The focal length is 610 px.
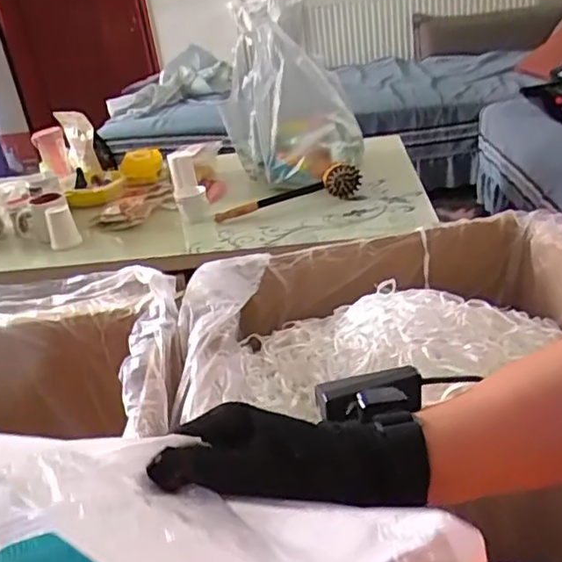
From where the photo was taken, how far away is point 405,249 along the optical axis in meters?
0.986

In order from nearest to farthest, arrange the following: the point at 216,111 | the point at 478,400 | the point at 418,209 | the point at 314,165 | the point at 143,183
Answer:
1. the point at 478,400
2. the point at 418,209
3. the point at 314,165
4. the point at 143,183
5. the point at 216,111

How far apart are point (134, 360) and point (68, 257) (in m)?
0.707

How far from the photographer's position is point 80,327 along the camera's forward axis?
859 mm

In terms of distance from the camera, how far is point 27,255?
4.635 ft

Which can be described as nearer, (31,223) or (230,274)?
(230,274)

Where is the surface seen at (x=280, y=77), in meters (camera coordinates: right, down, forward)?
(-0.001, -0.529, 1.574)

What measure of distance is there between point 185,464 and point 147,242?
1229mm

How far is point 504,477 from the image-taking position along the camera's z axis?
1.205 ft

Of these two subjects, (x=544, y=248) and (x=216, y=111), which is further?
(x=216, y=111)

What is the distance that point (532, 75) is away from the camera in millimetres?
2514

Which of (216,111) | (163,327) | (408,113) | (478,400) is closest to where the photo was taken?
(478,400)

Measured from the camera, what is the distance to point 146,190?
65.63 inches

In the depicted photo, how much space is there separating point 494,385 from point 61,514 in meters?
0.280

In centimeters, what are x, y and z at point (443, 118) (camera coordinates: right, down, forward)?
(63.6, -63.3, 235.9)

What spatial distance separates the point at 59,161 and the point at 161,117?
0.805m

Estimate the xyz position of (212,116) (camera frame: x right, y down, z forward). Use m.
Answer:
(-0.289, -0.690, 2.536)

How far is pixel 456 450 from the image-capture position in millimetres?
360

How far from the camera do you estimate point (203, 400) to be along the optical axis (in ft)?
2.227

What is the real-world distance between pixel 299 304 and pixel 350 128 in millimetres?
757

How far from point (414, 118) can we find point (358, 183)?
944 millimetres

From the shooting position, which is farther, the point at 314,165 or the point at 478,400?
the point at 314,165

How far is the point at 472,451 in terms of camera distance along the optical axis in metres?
0.360
